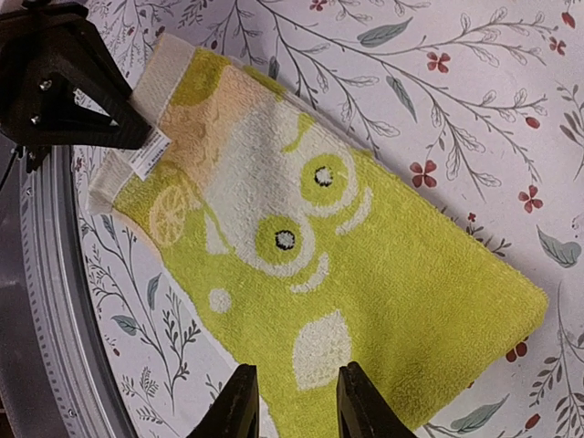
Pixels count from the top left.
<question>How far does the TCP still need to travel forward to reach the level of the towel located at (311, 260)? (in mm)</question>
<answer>58 millimetres</answer>
